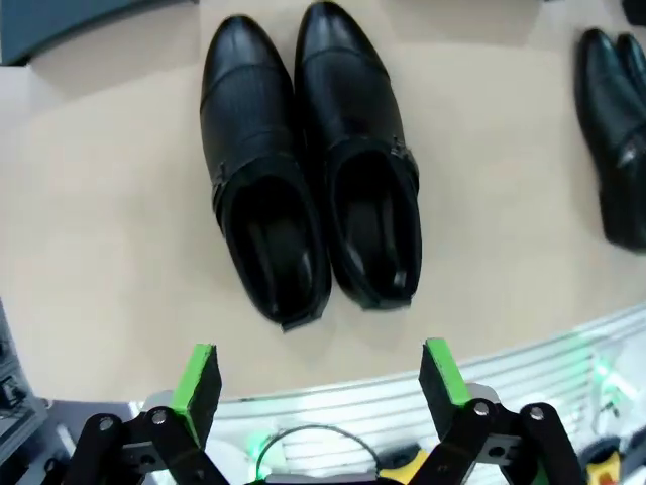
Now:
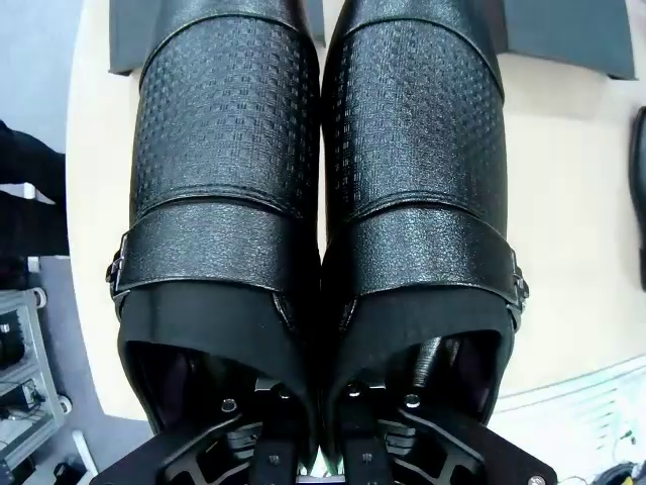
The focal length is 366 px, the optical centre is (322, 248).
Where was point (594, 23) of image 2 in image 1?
out of view
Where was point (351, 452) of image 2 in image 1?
on the gripper
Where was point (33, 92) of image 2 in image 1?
out of view
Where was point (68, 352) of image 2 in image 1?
hidden
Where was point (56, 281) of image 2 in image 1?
hidden
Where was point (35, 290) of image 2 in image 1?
hidden
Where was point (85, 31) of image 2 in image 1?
out of view
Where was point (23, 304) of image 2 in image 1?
out of view
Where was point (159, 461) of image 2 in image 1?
on the gripper
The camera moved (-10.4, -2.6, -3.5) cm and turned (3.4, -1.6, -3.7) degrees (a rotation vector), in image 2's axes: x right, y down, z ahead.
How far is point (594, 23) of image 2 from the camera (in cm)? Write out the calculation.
Same point in image 1: out of view, so can't triangulate
Depth ≈ 28.0 cm
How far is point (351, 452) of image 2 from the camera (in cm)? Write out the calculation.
Same point in image 1: it moves with the camera, so can't triangulate
Depth ≈ 9.0 cm
